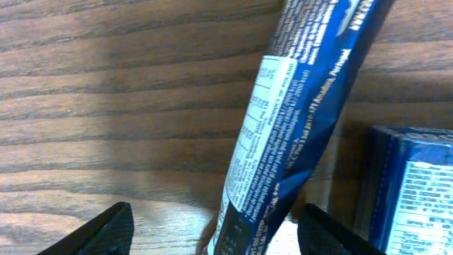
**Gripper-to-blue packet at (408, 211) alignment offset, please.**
Right 56 mm, up 21 mm

